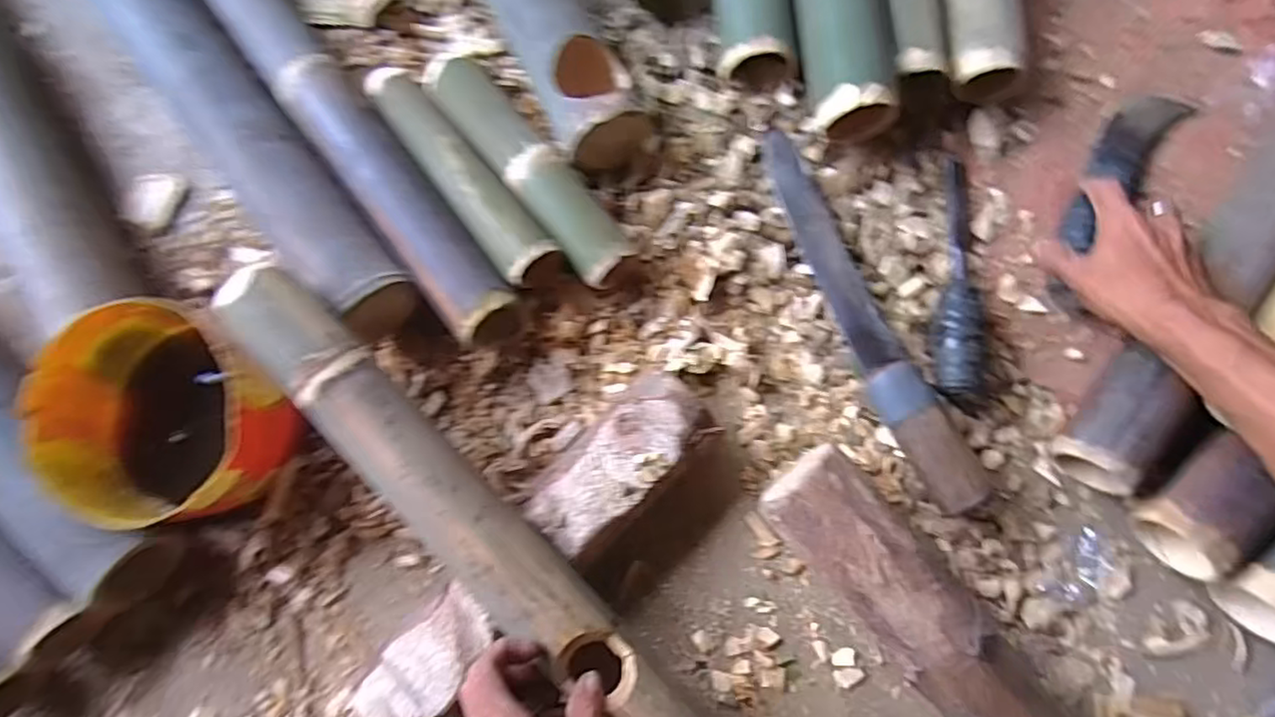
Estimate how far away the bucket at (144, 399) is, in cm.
47.5
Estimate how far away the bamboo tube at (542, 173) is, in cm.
51.9
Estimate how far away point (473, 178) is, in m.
0.50
